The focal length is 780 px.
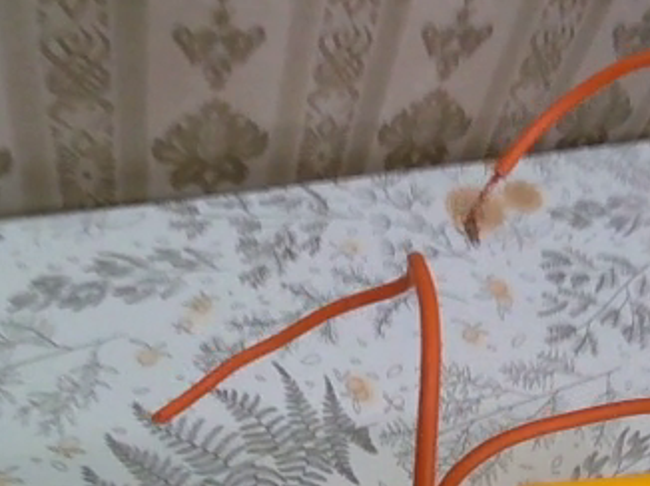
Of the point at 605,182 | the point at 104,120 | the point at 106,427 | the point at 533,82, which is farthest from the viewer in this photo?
the point at 605,182

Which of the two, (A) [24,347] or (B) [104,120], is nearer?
(A) [24,347]

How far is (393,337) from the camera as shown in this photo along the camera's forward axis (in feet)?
1.419

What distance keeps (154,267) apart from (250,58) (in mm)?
126

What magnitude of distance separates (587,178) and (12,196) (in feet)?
1.242

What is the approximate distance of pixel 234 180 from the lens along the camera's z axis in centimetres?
50.0

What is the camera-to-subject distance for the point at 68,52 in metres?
0.400

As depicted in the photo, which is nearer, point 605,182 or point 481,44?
point 481,44

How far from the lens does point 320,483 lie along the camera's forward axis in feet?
1.215

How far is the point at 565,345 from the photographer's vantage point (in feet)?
1.473

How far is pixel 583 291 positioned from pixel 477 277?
2.79 inches

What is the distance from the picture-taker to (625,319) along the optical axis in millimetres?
470

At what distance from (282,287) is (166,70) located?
13.2 cm

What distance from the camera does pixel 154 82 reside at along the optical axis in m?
0.429

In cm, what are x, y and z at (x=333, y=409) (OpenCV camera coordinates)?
(0.5, 8.5, 39.8)

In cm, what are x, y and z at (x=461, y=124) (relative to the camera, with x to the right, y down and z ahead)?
(9.3, -8.0, 52.4)

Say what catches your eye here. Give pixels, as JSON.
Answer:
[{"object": "red wire", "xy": [421, 391]}]

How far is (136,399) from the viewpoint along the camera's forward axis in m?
0.385
